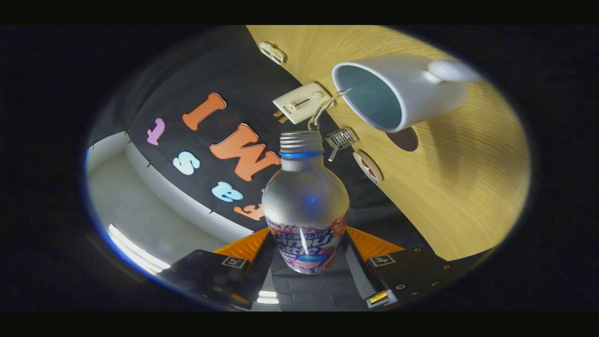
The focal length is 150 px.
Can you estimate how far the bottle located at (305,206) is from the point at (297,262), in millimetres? 72 mm.
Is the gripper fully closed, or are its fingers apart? Fingers apart, around an object
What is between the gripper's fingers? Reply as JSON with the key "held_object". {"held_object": "bottle"}
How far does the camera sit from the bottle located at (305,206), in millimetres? 93 mm.
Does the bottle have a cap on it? No, the bottle's threaded neck is uncapped.
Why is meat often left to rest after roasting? So it keeps more of its juices
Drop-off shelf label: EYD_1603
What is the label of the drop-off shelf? The drop-off shelf's label is EYD_1603.
